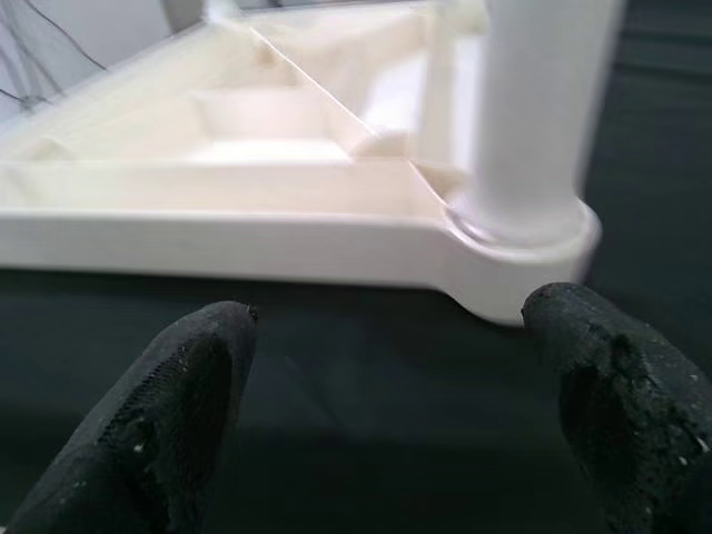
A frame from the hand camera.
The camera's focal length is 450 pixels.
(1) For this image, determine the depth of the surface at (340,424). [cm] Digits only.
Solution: 16.2
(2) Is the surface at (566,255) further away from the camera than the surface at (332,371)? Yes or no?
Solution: No.
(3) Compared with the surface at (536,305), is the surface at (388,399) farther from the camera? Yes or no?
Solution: Yes.
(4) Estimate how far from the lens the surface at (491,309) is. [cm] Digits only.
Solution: 17.4
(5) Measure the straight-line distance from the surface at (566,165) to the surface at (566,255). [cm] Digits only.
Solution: 3.1
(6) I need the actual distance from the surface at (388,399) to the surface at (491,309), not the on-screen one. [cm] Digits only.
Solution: 5.2
